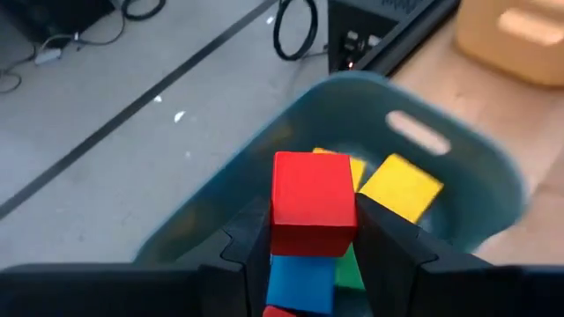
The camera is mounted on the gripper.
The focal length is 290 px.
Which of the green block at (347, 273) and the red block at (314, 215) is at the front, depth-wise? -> red block
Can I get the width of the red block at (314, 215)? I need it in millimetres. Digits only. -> 28
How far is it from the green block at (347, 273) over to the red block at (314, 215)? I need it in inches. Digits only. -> 1.8
